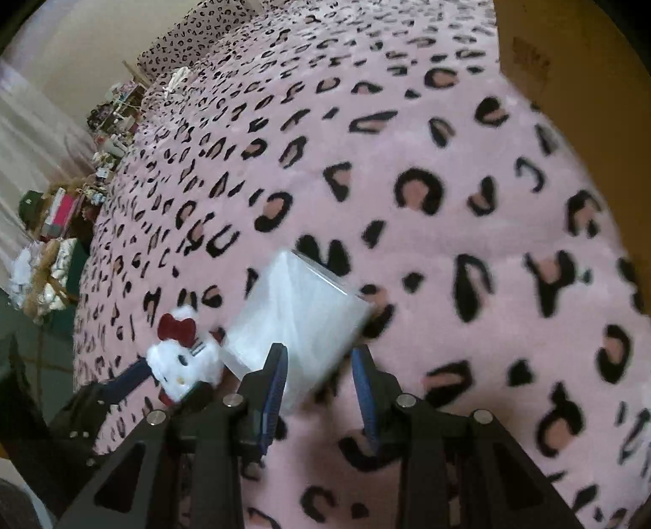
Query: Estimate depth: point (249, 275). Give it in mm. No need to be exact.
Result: 184 millimeters
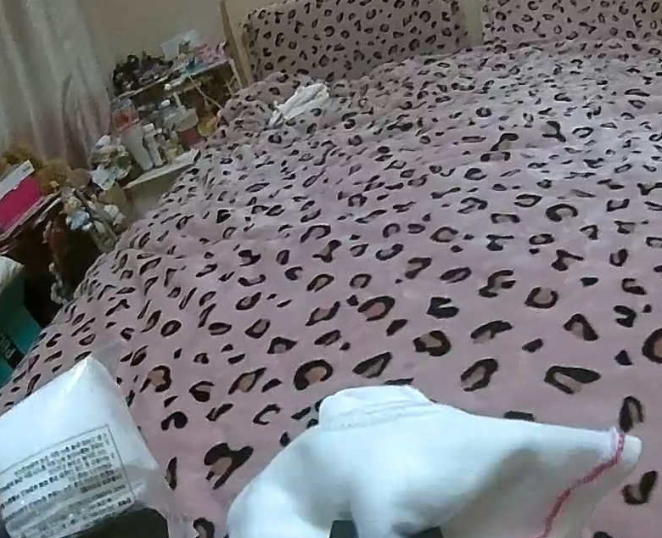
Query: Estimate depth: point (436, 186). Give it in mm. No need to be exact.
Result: 704 millimeters
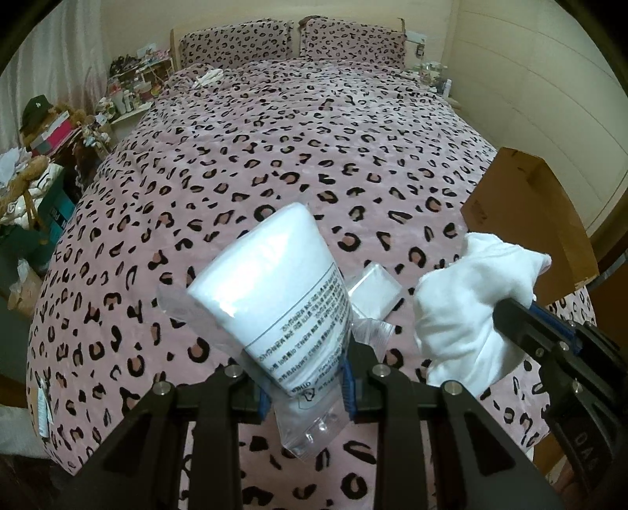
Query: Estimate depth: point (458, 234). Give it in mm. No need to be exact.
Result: 360 millimeters
